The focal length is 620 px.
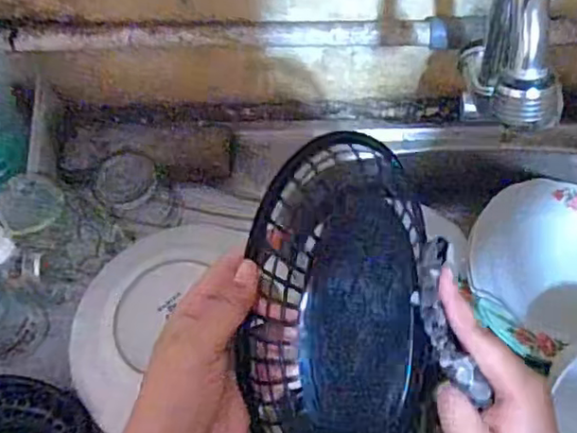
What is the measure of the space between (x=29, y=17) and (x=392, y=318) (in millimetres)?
437

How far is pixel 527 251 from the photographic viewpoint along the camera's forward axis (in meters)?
0.694

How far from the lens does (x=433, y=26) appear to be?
0.561 meters

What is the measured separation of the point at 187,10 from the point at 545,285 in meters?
0.475

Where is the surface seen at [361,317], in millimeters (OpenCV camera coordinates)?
(43, 57, 348)

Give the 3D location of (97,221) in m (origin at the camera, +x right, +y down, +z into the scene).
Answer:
(-0.177, 0.006, 0.612)

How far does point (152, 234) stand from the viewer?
2.109 ft

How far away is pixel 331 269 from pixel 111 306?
0.290 meters

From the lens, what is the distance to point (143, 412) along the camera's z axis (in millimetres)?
344

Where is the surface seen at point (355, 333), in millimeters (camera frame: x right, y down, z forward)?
(39, 67, 349)

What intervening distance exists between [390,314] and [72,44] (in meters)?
0.422

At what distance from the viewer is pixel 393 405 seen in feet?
1.196

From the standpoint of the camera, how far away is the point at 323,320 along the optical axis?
0.344 meters

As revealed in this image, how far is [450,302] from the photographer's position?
354 millimetres

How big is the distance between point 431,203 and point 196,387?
427 millimetres

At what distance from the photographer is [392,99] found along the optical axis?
0.688 meters

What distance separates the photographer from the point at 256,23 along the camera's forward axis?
0.581 metres
